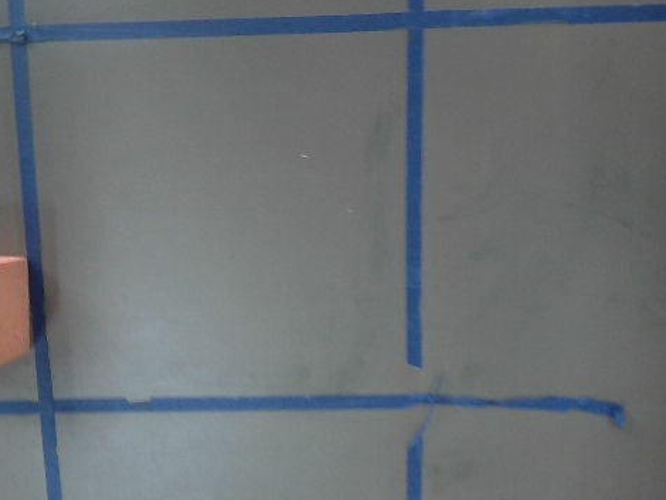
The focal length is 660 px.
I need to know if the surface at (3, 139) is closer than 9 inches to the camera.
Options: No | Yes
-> No
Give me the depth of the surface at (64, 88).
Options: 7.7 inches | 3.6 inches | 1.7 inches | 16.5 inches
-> 16.5 inches
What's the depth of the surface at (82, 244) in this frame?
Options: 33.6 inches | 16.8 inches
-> 16.8 inches
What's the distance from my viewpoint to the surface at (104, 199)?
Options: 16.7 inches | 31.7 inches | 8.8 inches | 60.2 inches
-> 16.7 inches
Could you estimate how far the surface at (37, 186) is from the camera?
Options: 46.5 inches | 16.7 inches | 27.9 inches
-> 16.7 inches
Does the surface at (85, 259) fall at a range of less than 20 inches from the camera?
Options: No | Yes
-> Yes
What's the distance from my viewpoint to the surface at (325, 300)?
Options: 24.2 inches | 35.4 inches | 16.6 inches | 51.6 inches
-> 16.6 inches
